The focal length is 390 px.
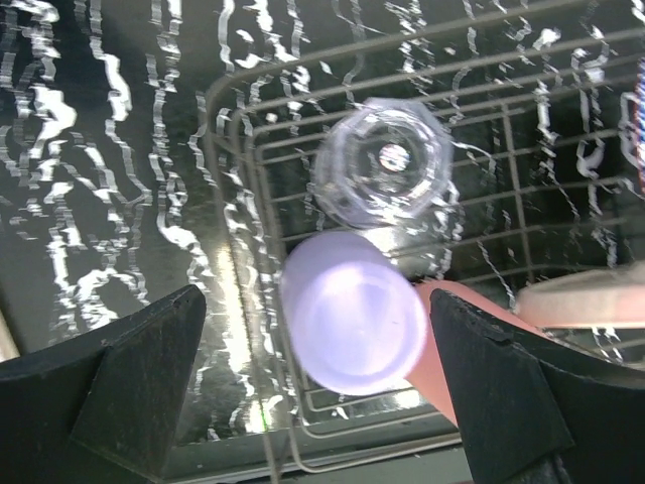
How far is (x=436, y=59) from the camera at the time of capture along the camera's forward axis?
31.7cm

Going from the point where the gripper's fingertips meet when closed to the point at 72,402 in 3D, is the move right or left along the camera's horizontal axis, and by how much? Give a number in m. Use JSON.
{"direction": "left", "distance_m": 0.043}

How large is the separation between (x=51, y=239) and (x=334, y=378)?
10.87 inches

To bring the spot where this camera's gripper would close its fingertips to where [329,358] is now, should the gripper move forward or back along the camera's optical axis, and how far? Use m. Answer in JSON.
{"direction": "forward", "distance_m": 0.020}

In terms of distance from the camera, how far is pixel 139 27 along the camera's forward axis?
30.9 centimetres

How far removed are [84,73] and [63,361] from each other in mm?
318

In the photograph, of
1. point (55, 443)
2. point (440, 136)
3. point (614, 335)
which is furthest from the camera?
point (614, 335)

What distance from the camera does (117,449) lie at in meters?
0.085

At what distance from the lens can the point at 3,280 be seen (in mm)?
317

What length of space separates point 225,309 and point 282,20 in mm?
237

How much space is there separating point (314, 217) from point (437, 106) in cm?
13.5

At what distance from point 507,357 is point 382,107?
153 mm

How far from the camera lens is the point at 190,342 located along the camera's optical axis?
0.132 metres

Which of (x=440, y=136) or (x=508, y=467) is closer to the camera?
(x=508, y=467)

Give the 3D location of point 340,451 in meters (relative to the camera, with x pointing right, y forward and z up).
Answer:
(0.014, 0.332, -0.175)

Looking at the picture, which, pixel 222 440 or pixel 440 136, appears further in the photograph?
pixel 222 440

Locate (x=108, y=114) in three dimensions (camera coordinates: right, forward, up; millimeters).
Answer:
(-173, 312, 105)

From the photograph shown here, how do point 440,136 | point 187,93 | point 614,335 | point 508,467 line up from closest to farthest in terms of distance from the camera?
1. point 508,467
2. point 440,136
3. point 187,93
4. point 614,335

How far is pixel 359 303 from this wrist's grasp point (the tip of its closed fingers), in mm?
27

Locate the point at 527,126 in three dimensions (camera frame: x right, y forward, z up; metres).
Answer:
(0.168, 0.322, 0.098)

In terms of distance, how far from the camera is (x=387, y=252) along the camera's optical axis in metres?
0.324

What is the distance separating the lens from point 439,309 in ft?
0.461

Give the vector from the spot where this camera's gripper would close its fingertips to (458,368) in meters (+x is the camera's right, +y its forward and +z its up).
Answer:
(0.043, -0.028, -0.019)

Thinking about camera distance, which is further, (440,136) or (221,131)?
(221,131)

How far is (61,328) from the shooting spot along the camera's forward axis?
0.320m

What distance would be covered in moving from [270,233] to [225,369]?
4.70 inches

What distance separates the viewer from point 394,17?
1.031 feet
